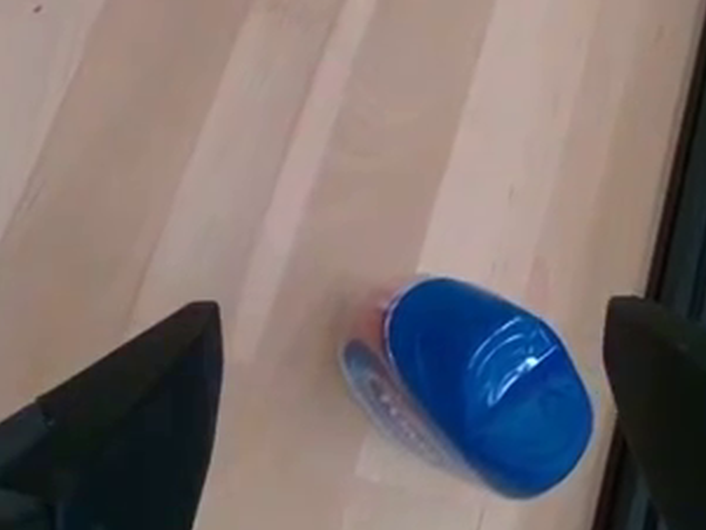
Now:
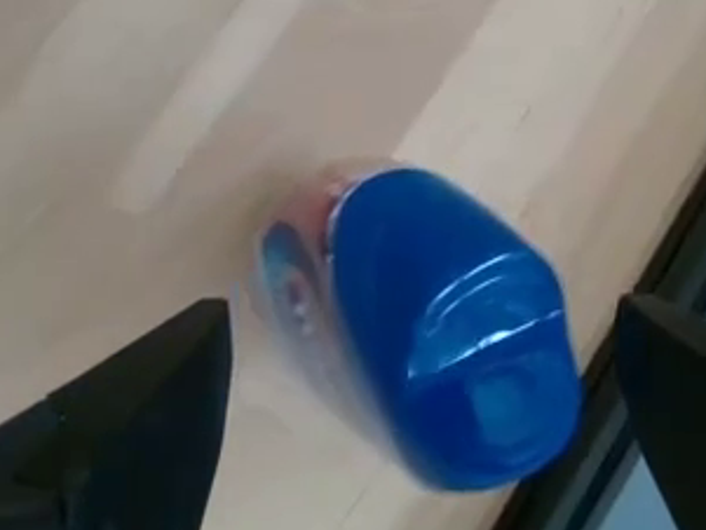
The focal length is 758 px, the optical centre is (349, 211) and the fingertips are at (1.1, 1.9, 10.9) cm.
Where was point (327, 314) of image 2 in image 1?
[402, 395]
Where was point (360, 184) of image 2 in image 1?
[400, 297]
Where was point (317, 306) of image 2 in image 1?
[395, 392]
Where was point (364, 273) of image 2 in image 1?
[417, 357]
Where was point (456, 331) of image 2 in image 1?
[492, 379]
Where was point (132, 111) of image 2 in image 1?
[224, 289]
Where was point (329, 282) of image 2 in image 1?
[395, 371]
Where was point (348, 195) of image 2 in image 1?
[394, 307]
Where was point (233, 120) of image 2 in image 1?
[295, 273]
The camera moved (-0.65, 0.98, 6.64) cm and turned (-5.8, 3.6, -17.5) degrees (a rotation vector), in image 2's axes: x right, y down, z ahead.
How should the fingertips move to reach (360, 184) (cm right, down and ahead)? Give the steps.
In image 1: (400, 297)
Lens distortion: small
Without the rotation = (400, 297) rotated by (5.8, -3.6, 17.5) degrees = (336, 225)
Parallax in y = 225 - 184 = 41 px
Pixels from centre = 225 - 211 = 14 px
Depth = (focal length * move down - pixels from centre * move ahead) / parallax = (758 * 0.98 - 14 * 6.64) / 41 = (742.84 - 92.96) / 41 = 649.88 / 41 = 15.9 cm
Right of the camera = (x - centre x) * depth / focal length = (360 - 349) * 15.9 / 758 = 0.2 cm
Down from the camera = (y - centre y) * depth / focal length = (184 - 211) * 15.9 / 758 = -0.6 cm
Offset = (right, down, depth) - fingertips = (0.2, -0.6, 15.9) - (1.1, 1.9, 10.9) = (-0.9, -2.5, 5.0) cm
Between the fingers? no
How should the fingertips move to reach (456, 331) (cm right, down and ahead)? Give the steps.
In image 1: (492, 379)
Lens distortion: small
Without the rotation = (492, 379) rotated by (5.8, -3.6, 17.5) degrees = (398, 327)
Parallax in x = 398 - 456 = -58 px
Pixels from centre = 398 - 349 = 49 px
Depth = (focal length * move right - pixels from centre * move ahead) / parallax = (758 * (-0.65) - 49 * 6.64) / (-58) = (-492.7 - 325.36) / (-58) = -818.06 / (-58) = 14.1 cm
Right of the camera = (x - centre x) * depth / focal length = (456 - 349) * 14.1 / 758 = 2.0 cm
Down from the camera = (y - centre y) * depth / focal length = (331 - 211) * 14.1 / 758 = 2.2 cm
Offset = (right, down, depth) - fingertips = (2.0, 2.2, 14.1) - (1.1, 1.9, 10.9) = (0.9, 0.3, 3.2) cm
Between the fingers? no
